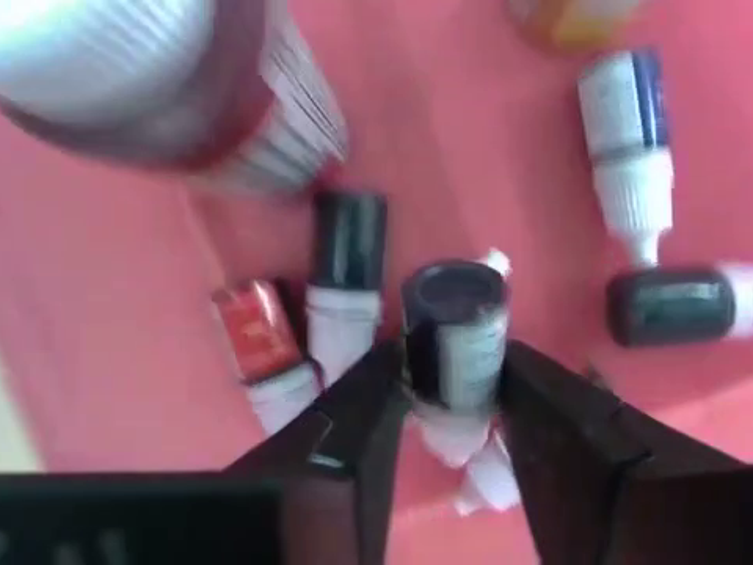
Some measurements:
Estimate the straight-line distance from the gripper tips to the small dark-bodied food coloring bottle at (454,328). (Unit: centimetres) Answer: 2.6 centimetres
